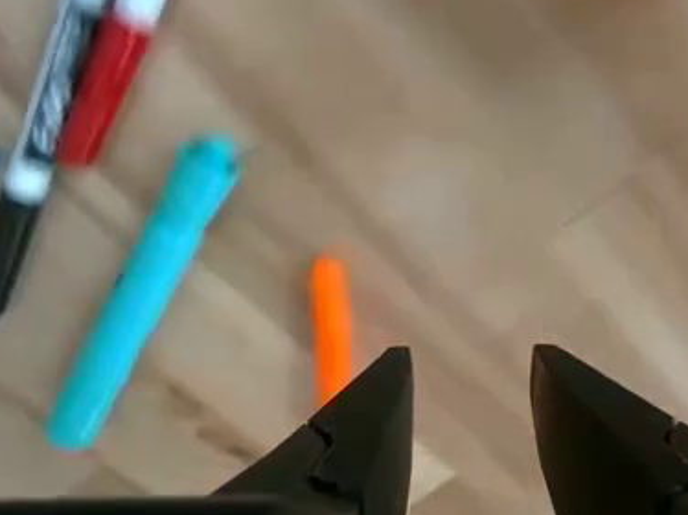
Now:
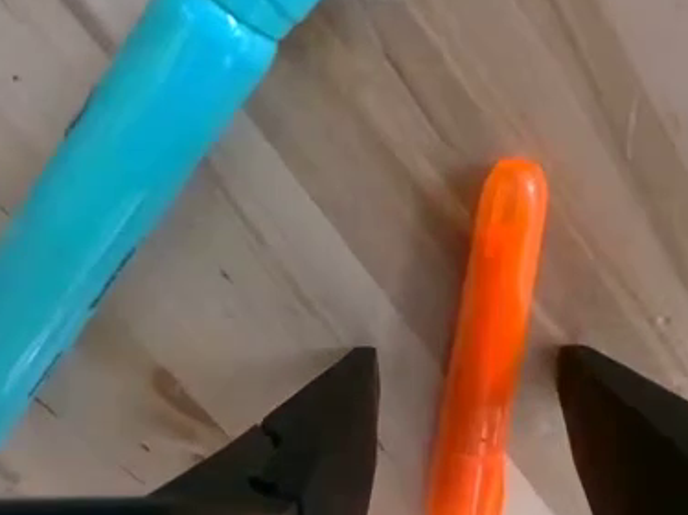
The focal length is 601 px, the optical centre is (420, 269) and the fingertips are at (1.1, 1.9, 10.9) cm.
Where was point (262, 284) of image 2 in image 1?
[221, 331]
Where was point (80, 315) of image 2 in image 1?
[128, 367]
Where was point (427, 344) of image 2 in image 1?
[308, 349]
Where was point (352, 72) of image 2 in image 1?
[240, 230]
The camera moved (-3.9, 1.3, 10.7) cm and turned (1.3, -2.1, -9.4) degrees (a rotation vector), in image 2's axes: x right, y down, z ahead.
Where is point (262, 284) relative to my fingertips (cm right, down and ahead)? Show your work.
In image 1: (221, 331)
Lens distortion: small, but there's too little parallax to triangulate reliably
Estimated depth ≈ 10.6 cm
Right of the camera = (x - centre x) × depth / focal length = (262 - 420) × 10.6 / 601 = -2.8 cm
Down from the camera = (y - centre y) × depth / focal length = (284 - 269) × 10.6 / 601 = 0.3 cm
From the fingertips = (right, down, depth) - fingertips = (-2.8, 0.3, 10.6) - (1.1, 1.9, 10.9) = (-3.9, -1.6, -0.3) cm
Between the fingers? maybe
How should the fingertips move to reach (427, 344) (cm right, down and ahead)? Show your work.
In image 1: (308, 349)
Lens distortion: small
Corrected for the turn = (308, 349) rotated by (-1.3, 2.1, 9.4) degrees = (318, 345)
Shift in x = 318 - 427 = -109 px
Pixels from centre = 318 - 420 = -102 px
Depth = (focal length × move right - pixels from centre × move ahead) / shift = (601 × (-3.9) - (-102) × 10.7) / (-109) = (-2343.9 - (-1091.4)) / (-109) = -1252.5 / (-109) = 11.5 cm
Right of the camera = (x - centre x) × depth / focal length = (427 - 420) × 11.5 / 601 = 0.1 cm
Down from the camera = (y - centre y) × depth / focal length = (344 - 269) × 11.5 / 601 = 1.4 cm
From the fingertips = (right, down, depth) - fingertips = (0.1, 1.4, 11.5) - (1.1, 1.9, 10.9) = (-1.0, -0.5, 0.6) cm
Between the fingers? maybe
